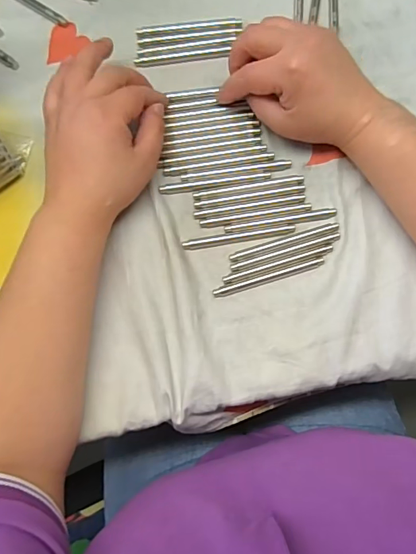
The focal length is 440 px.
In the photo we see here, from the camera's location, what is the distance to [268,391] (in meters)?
0.34

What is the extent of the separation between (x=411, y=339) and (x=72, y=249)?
0.885 feet

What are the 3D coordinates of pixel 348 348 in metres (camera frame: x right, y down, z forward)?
(0.113, 0.058, 0.339)

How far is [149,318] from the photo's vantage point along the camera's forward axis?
35.5 centimetres

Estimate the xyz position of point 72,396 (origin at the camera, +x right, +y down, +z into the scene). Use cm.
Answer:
(-9.6, 8.8, 32.8)

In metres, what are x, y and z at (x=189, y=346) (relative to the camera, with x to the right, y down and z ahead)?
(-0.013, 0.055, 0.344)

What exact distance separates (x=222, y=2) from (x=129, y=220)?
0.719ft

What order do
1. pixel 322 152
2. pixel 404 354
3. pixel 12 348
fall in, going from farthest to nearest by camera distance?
pixel 322 152 > pixel 404 354 > pixel 12 348

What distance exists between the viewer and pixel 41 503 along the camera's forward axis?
27.9cm

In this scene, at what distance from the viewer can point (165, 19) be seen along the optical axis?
416 mm

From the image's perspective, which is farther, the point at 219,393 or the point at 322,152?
the point at 322,152

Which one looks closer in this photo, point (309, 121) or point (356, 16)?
point (309, 121)

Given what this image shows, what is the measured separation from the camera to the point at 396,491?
248 millimetres

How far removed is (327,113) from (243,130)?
7.9 centimetres

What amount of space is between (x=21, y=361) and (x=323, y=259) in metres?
0.23

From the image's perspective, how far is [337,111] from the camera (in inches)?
13.02

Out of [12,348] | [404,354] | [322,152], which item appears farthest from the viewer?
[322,152]

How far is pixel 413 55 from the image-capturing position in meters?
0.39

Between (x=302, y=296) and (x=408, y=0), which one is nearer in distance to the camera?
(x=302, y=296)

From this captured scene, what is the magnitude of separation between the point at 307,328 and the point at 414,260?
0.11 m

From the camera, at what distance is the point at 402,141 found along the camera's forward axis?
1.049 ft

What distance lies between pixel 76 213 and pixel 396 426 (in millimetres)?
414

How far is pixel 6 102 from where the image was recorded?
1.364 feet
